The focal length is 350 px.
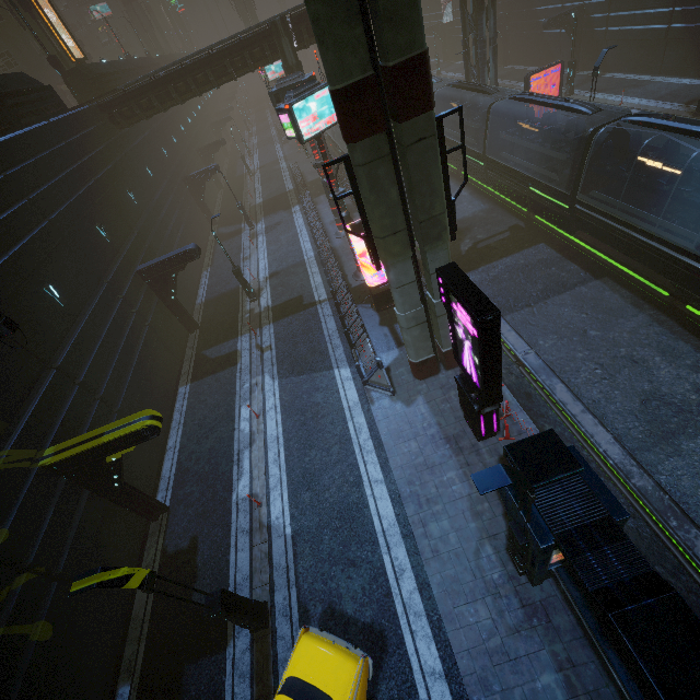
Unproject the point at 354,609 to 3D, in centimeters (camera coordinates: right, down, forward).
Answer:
(14, 720, 970)

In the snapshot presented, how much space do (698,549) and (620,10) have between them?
39994 millimetres

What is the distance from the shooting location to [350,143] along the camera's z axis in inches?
328

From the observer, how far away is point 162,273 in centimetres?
1969

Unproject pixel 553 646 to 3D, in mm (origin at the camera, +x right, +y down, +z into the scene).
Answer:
(4685, 6821, 8039)

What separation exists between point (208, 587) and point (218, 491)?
3271 mm

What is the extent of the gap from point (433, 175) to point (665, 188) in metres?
9.97

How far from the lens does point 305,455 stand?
13.6 m

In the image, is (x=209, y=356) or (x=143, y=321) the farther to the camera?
(x=209, y=356)

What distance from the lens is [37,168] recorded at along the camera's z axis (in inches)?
593

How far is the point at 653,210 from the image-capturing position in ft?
48.4

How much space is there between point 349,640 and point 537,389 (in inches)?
410

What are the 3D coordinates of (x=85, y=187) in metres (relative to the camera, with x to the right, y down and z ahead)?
(-13.50, -8.30, 17.89)

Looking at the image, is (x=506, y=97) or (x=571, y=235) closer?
(x=571, y=235)

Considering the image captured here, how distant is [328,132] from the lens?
39031 millimetres

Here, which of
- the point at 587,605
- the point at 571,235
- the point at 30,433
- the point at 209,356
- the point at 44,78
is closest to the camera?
the point at 587,605

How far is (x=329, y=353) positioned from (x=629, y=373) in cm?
1215

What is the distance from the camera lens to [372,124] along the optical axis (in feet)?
26.3

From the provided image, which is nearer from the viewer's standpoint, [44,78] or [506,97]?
[506,97]

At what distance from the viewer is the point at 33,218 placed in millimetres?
13805

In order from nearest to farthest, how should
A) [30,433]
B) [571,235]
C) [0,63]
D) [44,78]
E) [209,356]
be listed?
[30,433], [571,235], [209,356], [0,63], [44,78]

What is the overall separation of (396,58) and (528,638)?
13359 millimetres

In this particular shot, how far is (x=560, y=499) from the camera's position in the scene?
692 cm
